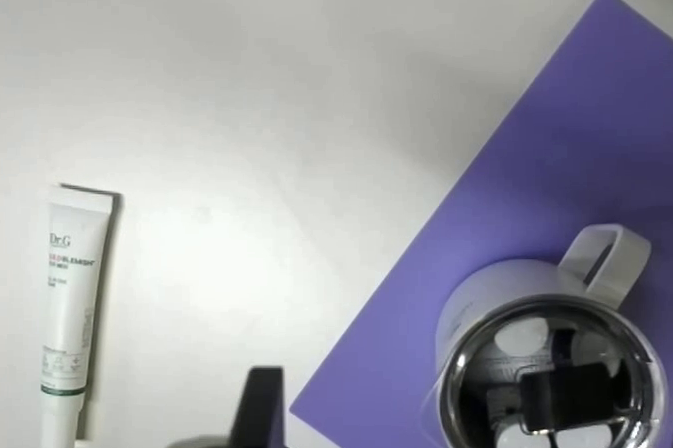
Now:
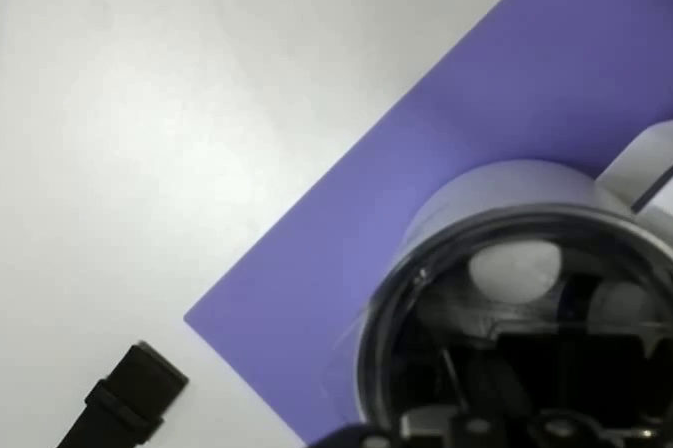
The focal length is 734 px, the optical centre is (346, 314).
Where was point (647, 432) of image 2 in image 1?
[621, 418]
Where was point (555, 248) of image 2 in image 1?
[543, 319]
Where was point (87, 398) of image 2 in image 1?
out of view
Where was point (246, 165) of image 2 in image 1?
[318, 296]
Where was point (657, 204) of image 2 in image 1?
[598, 279]
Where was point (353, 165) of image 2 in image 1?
[392, 283]
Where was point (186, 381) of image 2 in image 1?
out of view
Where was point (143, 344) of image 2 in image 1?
hidden
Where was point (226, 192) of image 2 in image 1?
[307, 317]
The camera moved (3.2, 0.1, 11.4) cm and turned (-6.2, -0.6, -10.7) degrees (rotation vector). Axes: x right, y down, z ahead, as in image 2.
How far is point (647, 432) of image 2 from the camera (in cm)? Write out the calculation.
Match in image 1: (621, 418)
Lens distortion: small
Corrected for the turn = (621, 418) rotated by (6.2, 0.6, 10.7) degrees = (610, 388)
Disparity in y = 388 - 432 = -44 px
Pixels from centre = 388 - 314 = 74 px
Depth = (focal length * move down - pixels from centre * move ahead) / disparity = (734 * 0.1 - 74 * 11.4) / (-44) = (73.4 - 843.6) / (-44) = -770.2 / (-44) = 17.5 cm
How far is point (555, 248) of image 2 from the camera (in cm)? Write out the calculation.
Match in image 1: (543, 319)
Lens distortion: small
Corrected for the turn = (543, 319) rotated by (6.2, 0.6, 10.7) degrees = (555, 277)
Disparity in y = 277 - 248 = 29 px
Pixels from centre = 277 - 314 = -37 px
Depth = (focal length * move down - pixels from centre * move ahead) / disparity = (734 * 0.1 - (-37) * 11.4) / 29 = (73.4 - (-421.8)) / 29 = 495.2 / 29 = 17.1 cm
